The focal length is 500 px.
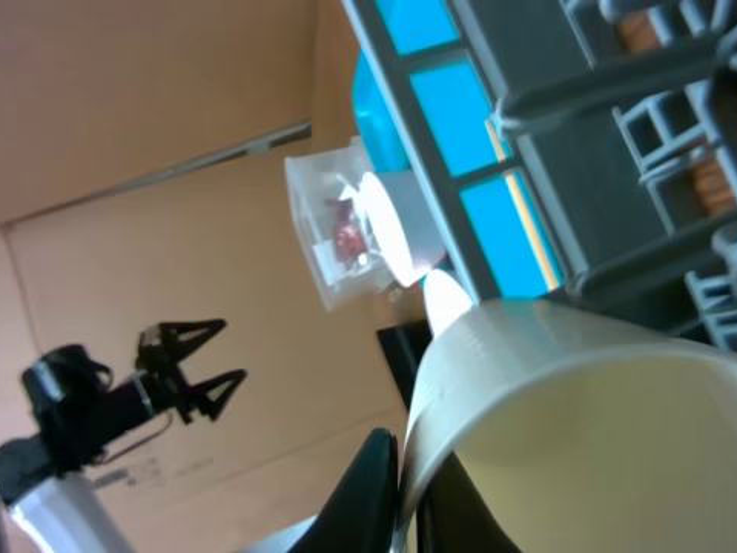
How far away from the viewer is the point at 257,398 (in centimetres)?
117.5

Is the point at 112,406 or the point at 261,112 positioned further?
the point at 261,112

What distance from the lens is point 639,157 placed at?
189 millimetres

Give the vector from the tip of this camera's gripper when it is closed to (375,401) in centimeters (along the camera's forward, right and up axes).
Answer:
(110.5, 1.2, -26.6)

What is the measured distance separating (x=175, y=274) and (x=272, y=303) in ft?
0.737

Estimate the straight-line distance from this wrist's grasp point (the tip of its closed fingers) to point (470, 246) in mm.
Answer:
103

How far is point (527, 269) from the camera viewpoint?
339mm

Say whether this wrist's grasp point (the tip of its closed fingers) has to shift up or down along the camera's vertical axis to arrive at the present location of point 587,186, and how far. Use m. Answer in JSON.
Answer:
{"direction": "up", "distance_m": 0.069}

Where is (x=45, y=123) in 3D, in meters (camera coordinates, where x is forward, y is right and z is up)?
(0.741, -0.460, 0.219)

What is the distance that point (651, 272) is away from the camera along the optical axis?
128 mm

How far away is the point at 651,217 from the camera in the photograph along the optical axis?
0.187 metres

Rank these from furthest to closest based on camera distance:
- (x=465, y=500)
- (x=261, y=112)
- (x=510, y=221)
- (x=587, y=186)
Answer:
(x=261, y=112)
(x=510, y=221)
(x=587, y=186)
(x=465, y=500)

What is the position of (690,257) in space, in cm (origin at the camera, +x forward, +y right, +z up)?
(12.9, 8.8, 0.5)

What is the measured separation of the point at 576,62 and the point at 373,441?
178 millimetres

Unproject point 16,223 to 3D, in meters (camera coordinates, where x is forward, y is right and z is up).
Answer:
(1.120, -0.754, 0.114)

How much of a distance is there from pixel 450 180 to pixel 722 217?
88 millimetres

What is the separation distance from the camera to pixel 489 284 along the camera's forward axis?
0.589 feet

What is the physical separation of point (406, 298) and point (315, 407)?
0.558 meters

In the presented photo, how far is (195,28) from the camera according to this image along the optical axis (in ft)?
2.068

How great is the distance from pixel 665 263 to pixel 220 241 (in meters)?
1.146

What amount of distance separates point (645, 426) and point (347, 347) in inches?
43.47

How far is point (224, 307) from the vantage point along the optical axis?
3.850ft

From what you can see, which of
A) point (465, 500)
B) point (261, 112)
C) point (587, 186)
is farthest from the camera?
point (261, 112)

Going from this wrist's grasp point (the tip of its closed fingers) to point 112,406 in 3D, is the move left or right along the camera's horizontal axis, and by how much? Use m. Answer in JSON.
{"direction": "left", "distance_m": 0.304}

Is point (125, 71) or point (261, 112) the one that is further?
point (261, 112)

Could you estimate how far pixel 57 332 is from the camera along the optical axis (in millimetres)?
1112

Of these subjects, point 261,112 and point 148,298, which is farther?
point 148,298
